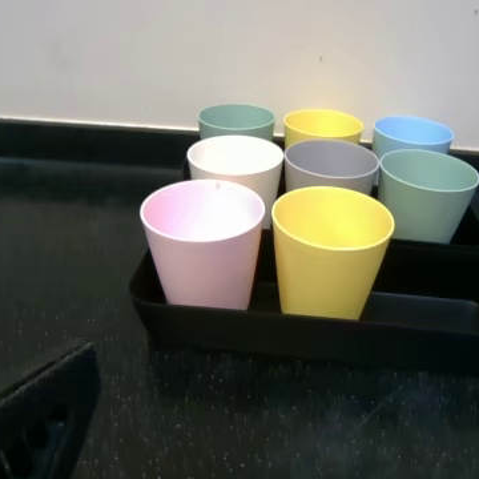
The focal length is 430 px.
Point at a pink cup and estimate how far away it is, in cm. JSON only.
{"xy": [202, 245], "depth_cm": 24.1}
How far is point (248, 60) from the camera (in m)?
0.457
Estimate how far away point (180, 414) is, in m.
0.250
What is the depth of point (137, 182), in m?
0.487
